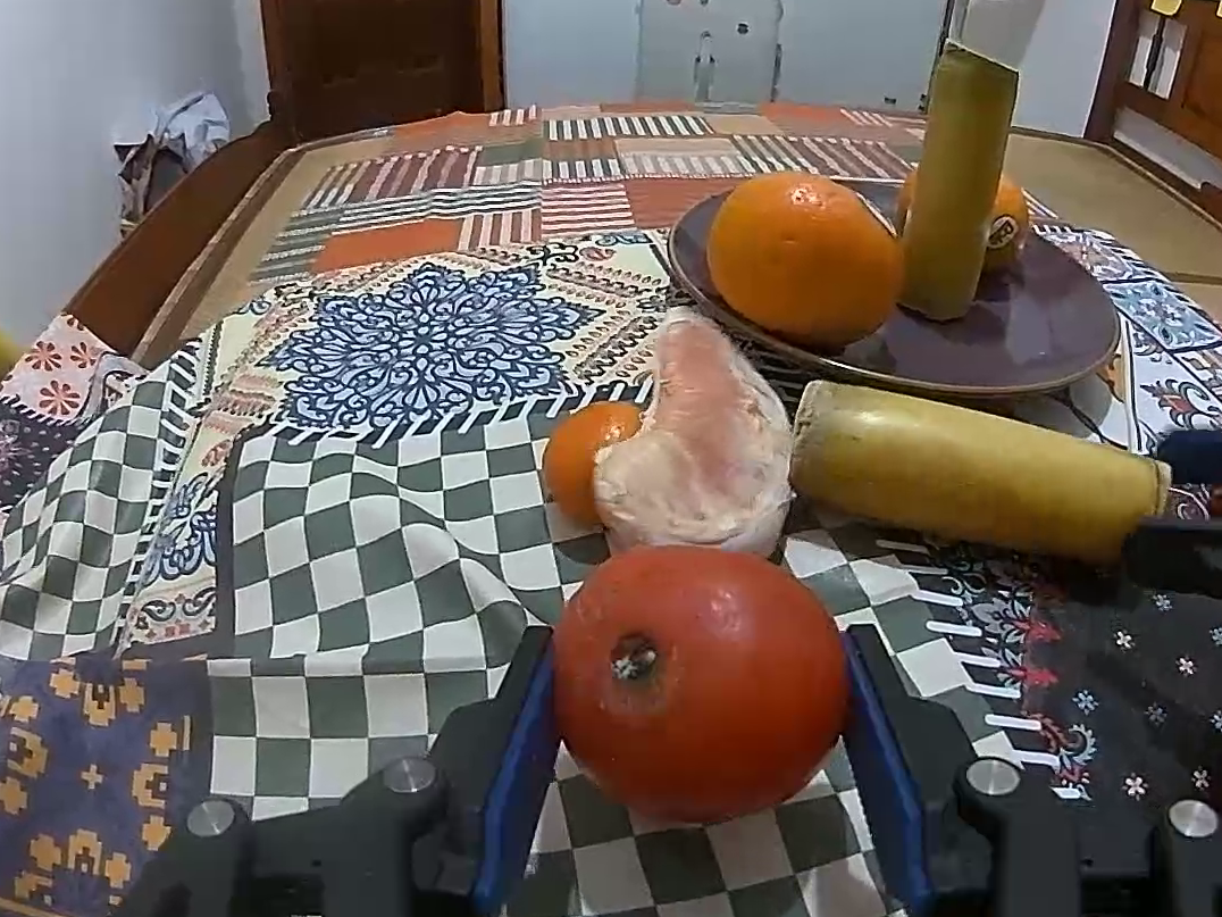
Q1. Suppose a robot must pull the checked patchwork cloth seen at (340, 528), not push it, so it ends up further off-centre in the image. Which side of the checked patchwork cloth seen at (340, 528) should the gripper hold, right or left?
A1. left

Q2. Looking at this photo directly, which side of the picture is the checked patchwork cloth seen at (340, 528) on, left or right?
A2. left

